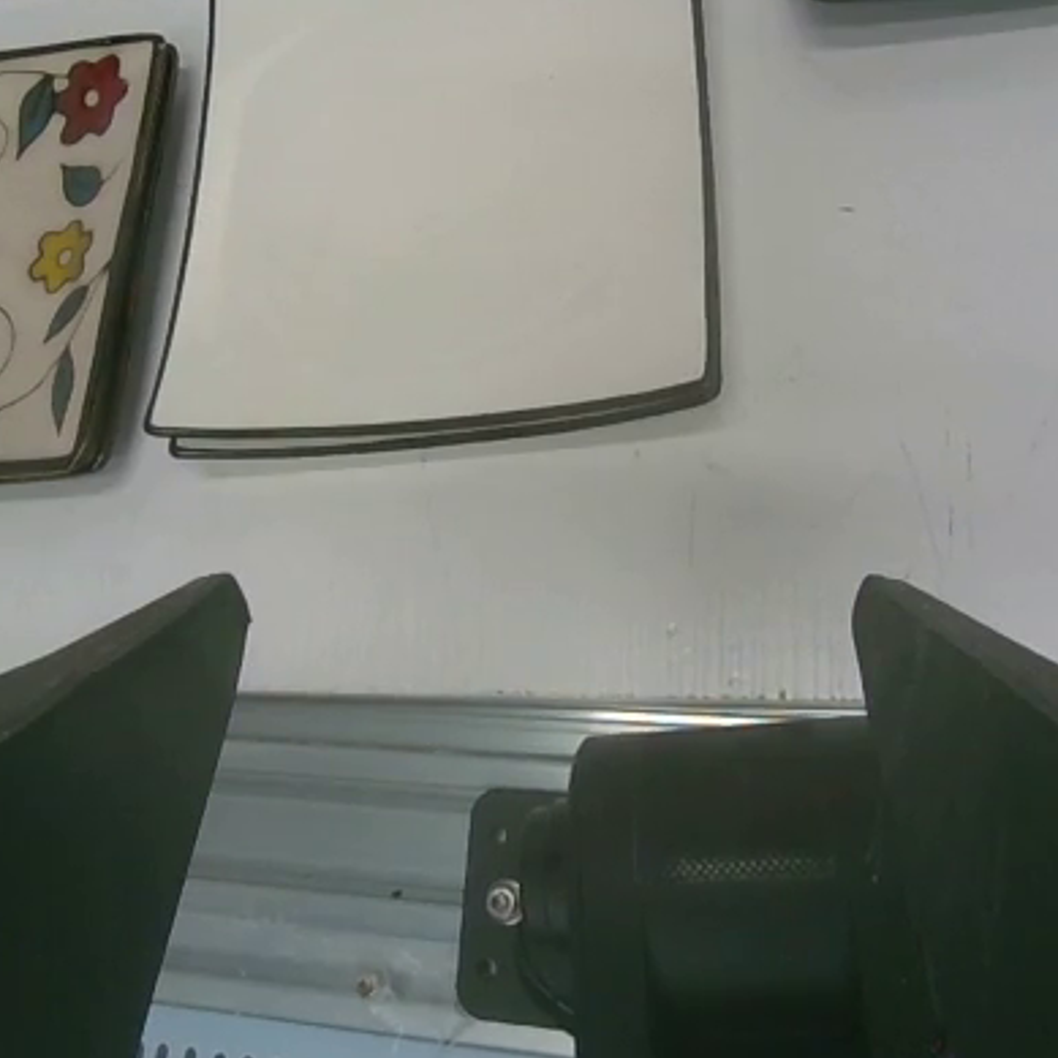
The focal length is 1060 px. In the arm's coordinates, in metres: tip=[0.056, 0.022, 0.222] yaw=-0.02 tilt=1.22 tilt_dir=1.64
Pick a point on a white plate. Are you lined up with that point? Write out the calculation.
White plate: at (447, 172)
Where the gripper would land, going straight down: (707, 725)
Offset right in the picture ≈ -0.094 m
Offset up in the picture ≈ 0.223 m
Picture right, in the arm's axes = (cos(yaw), sin(yaw)) = (cos(-0.02), sin(-0.02)) = (1.000, -0.020)
Picture up, in the arm's axes = (-sin(yaw), cos(yaw)) = (0.020, 1.000)
Move = offset right × picture right + offset up × picture up = -0.094 × (1.000, -0.020) + 0.223 × (0.020, 1.000) = (-0.090, 0.225) m
Goal = tip + move = (0.056, 0.022) + (-0.090, 0.225) = (-0.034, 0.247) m
Distance to move = √((-0.090)² + 0.225²) = 0.242 m
Lined up (within 0.02 m)? 0.242 ≥ 0.02, so no
